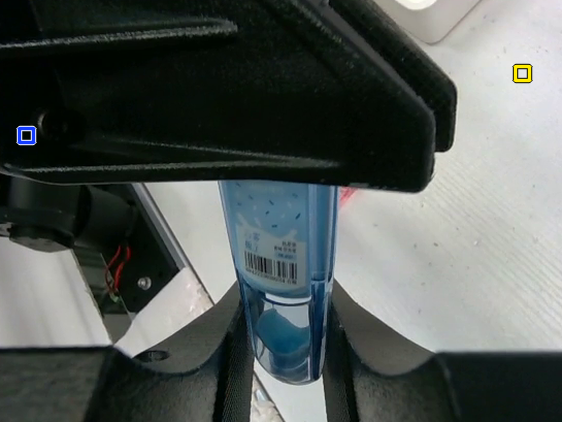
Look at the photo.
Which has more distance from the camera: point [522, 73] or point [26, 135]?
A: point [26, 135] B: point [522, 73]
B: point [522, 73]
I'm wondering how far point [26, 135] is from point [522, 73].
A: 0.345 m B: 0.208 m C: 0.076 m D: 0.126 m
A: 0.345 m
